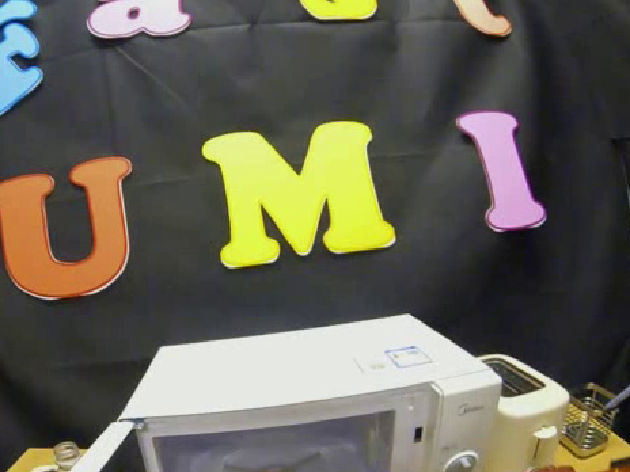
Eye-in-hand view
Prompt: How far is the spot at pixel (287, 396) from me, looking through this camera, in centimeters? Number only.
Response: 38.8

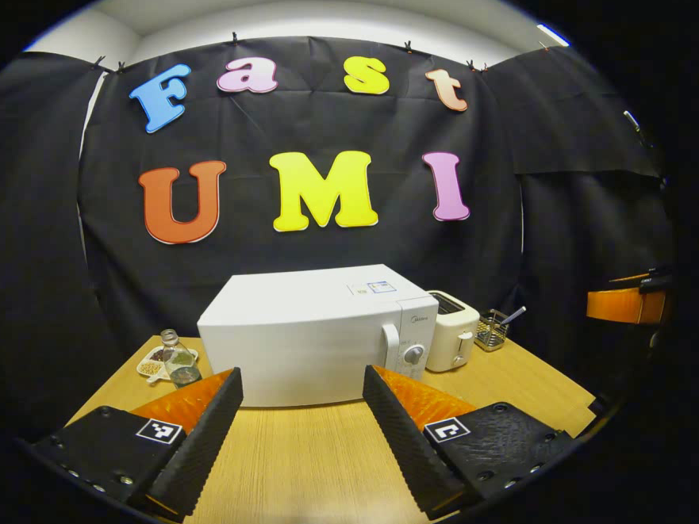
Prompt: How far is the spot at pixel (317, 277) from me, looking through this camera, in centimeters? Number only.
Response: 54.2

